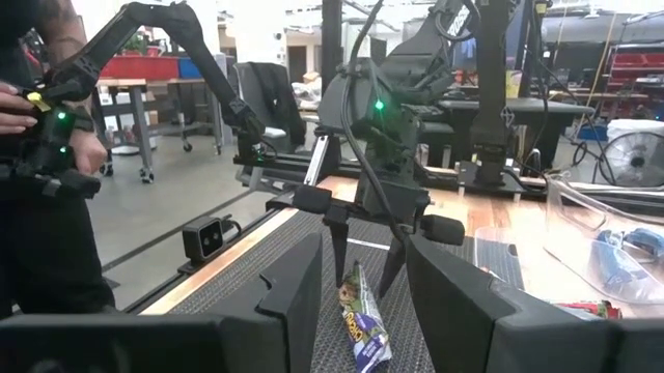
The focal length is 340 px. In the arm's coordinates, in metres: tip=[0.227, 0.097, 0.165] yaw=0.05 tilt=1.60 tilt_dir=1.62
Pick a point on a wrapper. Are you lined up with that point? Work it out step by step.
Wrapper: pixel (369, 340)
Spot straight below the gripper: below the image
Error right in the image: about 0.031 m
Error up in the image: about 0.139 m
Image right, in the arm's axes = (cos(yaw), sin(yaw)) = (cos(0.05), sin(0.05)) = (0.999, 0.050)
Image up, in the arm's axes = (-sin(yaw), cos(yaw)) = (-0.050, 0.999)
Move = error right * image right + error up * image up = 0.031 * (0.999, 0.050) + 0.139 * (-0.050, 0.999) = (0.024, 0.140) m
Target = tip + move = (0.227, 0.097) + (0.024, 0.140) = (0.251, 0.237) m
Length of the move = sqrt(0.024^2 + 0.140^2) = 0.142 m
Lined up (within 0.02 m)? 0.142 >= 0.02, so no
